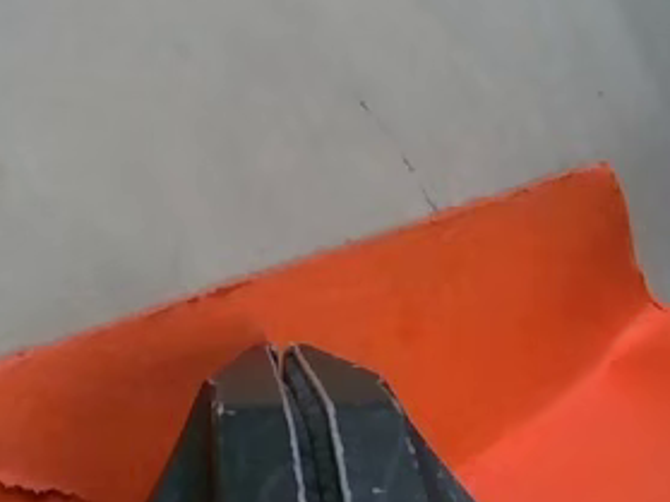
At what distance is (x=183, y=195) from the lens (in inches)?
4.31

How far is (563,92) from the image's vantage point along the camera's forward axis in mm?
172

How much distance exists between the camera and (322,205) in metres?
0.124

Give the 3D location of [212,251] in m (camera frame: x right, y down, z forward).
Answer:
(-0.014, 0.000, 0.109)

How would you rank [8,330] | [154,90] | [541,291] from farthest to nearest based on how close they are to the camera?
1. [541,291]
2. [154,90]
3. [8,330]

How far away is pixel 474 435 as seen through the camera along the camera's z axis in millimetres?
128

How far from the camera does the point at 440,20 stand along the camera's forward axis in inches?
6.08

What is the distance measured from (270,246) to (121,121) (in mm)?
23

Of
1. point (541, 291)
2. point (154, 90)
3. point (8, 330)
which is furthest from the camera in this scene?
point (541, 291)

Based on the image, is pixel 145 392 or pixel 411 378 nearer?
pixel 145 392

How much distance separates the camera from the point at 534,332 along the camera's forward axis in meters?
0.139

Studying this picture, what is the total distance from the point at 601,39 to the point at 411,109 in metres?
0.063

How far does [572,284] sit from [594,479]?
32 millimetres

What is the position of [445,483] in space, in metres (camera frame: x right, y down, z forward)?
(0.008, 0.018, 0.074)

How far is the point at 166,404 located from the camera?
93 millimetres

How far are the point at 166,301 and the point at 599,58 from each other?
0.374 feet

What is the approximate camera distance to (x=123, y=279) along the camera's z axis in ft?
0.329

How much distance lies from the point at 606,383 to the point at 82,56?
0.089 meters

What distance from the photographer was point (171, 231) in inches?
4.20

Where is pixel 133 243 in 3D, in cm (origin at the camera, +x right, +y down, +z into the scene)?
(-2.2, -0.1, 10.3)

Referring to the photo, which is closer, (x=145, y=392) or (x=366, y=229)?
(x=145, y=392)

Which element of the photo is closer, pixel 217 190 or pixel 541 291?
pixel 217 190

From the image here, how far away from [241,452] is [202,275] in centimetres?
3.6
